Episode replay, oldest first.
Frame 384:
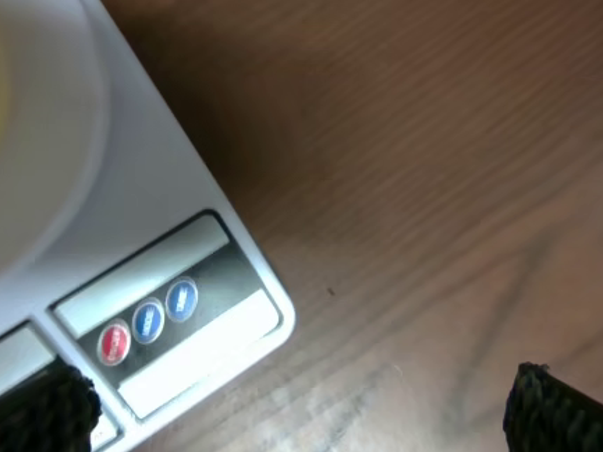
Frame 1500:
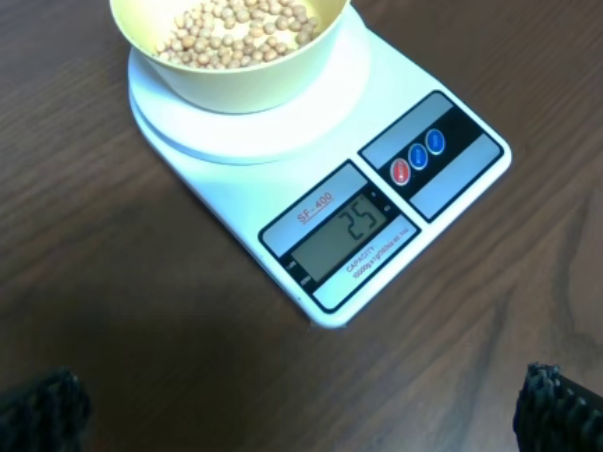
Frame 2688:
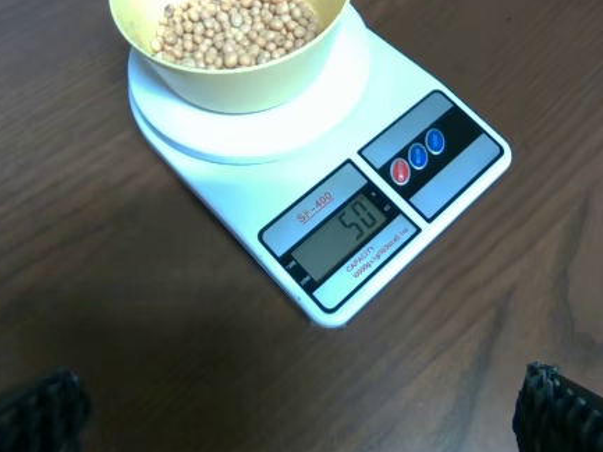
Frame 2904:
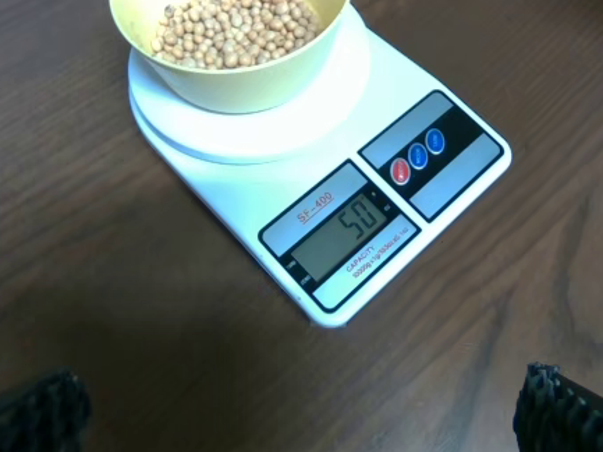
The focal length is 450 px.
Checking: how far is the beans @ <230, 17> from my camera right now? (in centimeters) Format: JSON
{"result_cm": 25.6}
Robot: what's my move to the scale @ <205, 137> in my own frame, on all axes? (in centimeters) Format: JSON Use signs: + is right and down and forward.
{"right_cm": -5.2, "down_cm": -1.5, "forward_cm": 16.7}
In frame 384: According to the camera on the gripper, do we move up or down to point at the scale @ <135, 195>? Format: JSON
{"result": "up"}
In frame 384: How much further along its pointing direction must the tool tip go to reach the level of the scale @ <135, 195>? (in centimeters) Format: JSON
{"result_cm": 7.9}
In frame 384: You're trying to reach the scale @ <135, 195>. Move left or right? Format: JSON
{"result": "left"}
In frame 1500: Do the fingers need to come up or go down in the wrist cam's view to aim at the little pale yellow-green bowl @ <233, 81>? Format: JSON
{"result": "up"}
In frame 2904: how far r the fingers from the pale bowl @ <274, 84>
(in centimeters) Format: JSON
{"result_cm": 16.0}
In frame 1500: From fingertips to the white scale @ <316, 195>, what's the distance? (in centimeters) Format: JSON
{"result_cm": 15.5}
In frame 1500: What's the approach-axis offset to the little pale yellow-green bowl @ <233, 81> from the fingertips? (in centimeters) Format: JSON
{"result_cm": 14.9}
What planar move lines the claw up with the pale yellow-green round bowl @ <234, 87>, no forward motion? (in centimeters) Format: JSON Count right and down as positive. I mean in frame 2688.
{"right_cm": -3.2, "down_cm": -4.3}
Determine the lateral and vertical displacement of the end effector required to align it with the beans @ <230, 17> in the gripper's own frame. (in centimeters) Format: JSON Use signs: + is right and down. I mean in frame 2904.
{"right_cm": -4.2, "down_cm": -7.2}
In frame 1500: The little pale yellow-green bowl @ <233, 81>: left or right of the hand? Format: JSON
{"result": "left"}
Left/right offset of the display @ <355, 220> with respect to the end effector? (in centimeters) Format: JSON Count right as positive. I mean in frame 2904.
{"right_cm": 2.7}
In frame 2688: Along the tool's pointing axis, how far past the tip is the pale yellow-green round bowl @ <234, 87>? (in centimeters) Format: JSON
{"result_cm": 14.7}
